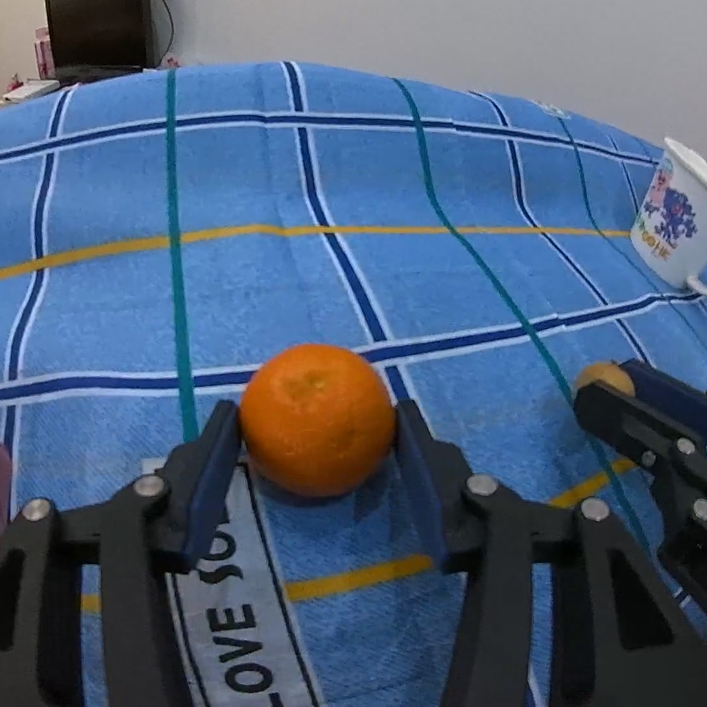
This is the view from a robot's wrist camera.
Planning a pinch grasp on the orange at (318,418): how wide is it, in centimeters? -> 4.4 centimeters
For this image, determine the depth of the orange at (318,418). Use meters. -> 0.101 meters
